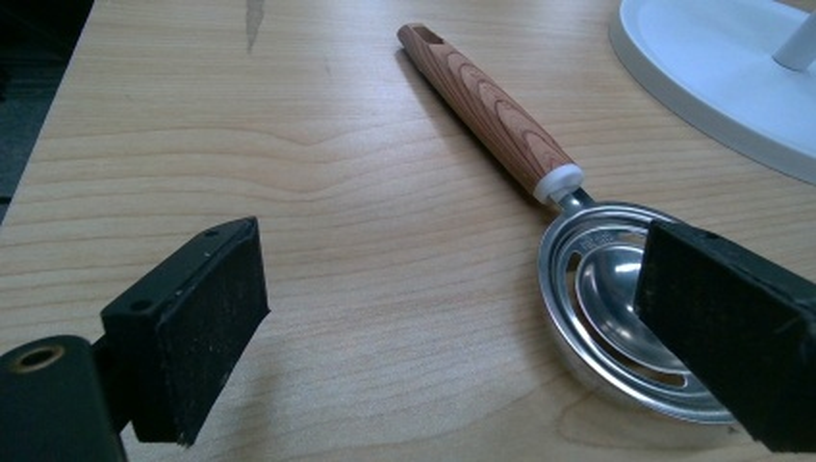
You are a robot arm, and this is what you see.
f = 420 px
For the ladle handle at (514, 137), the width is 1.9 centimeters.
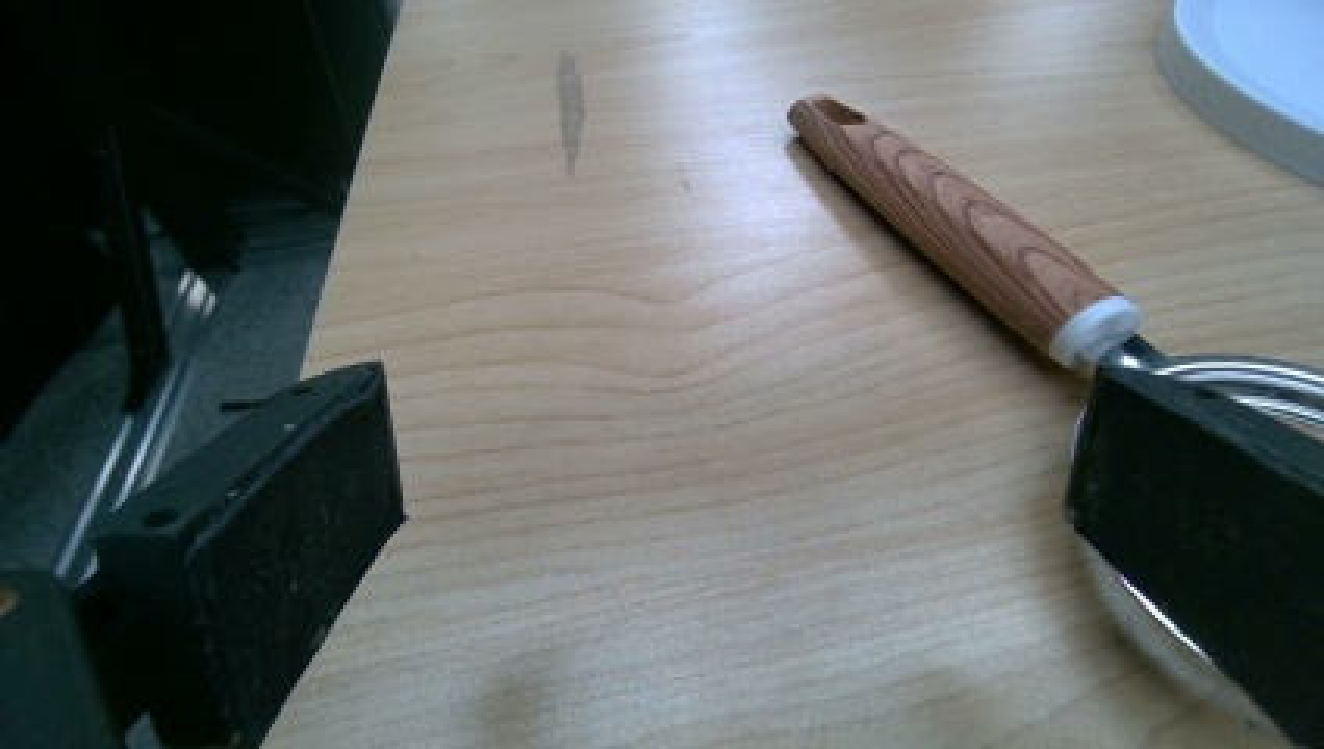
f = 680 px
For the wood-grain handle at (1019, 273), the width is 2.0 centimeters.
